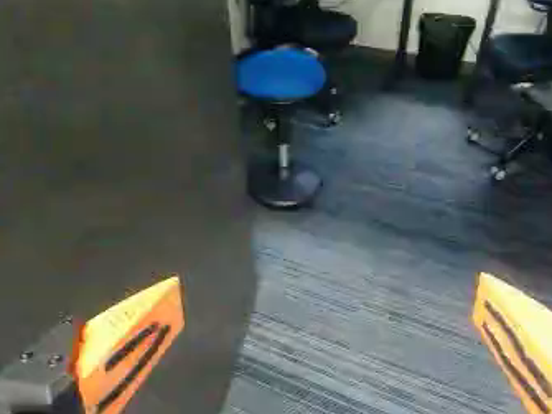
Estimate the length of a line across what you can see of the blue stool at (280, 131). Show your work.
True size: about 59.9 cm
Endpoints: (280, 48), (280, 208)
Apparent size = 208 - 48 = 160 px
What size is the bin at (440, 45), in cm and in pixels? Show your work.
True size: about 30.5 cm
Endpoints: (418, 44), (464, 48)
Apparent size = sqrt((464 - 418)^2 + (48 - 44)^2) = 46 px
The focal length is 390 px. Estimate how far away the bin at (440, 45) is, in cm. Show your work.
Depth = focal length * true size / apparent size = 390 * 30.5 / 46 = 258.6 cm
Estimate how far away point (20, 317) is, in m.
0.34
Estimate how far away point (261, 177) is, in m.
1.70
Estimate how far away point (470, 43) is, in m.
2.77
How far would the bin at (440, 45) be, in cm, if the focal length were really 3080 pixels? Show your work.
Depth = focal length * true size / apparent size = 3080 * 30.5 / 46 = 2042.2 cm
